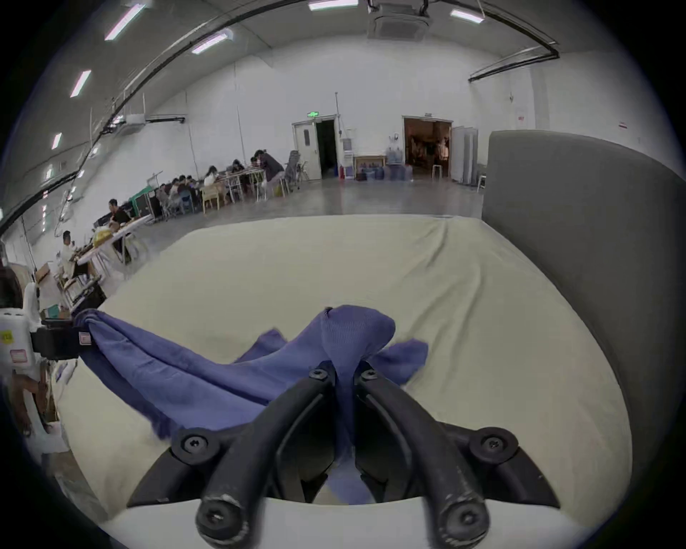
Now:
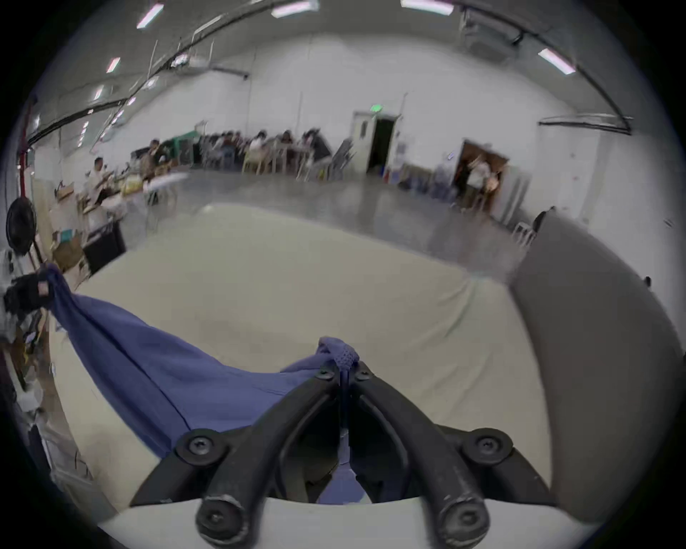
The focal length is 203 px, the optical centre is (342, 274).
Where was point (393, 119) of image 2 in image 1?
[332, 119]
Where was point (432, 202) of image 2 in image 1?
[391, 184]
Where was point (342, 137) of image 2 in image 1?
[289, 150]
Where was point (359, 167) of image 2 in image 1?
[313, 174]
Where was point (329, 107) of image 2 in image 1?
[268, 126]
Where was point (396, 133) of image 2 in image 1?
[338, 131]
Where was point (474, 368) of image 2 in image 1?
[472, 283]
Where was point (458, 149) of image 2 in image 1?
[400, 127]
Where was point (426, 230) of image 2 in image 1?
[392, 209]
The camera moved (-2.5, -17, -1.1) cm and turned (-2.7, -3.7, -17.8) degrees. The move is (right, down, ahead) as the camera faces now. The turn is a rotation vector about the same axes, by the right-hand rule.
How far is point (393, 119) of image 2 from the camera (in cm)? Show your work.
Match in image 1: (332, 119)
Lens distortion: too large to triangulate
Estimated depth ≈ 485.7 cm
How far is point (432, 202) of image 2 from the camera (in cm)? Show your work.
Match in image 1: (391, 184)
Lens distortion: too large to triangulate
Estimated depth ≈ 485.7 cm
